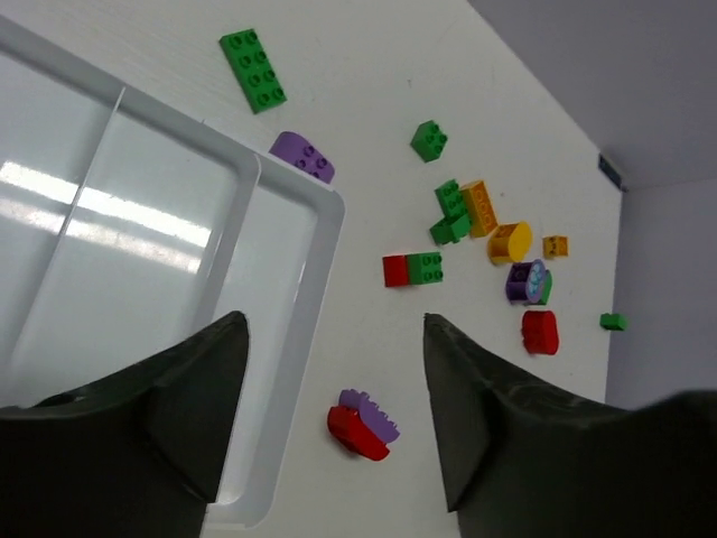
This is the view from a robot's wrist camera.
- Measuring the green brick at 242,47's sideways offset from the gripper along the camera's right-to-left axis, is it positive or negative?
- positive
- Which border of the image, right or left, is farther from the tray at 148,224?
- right
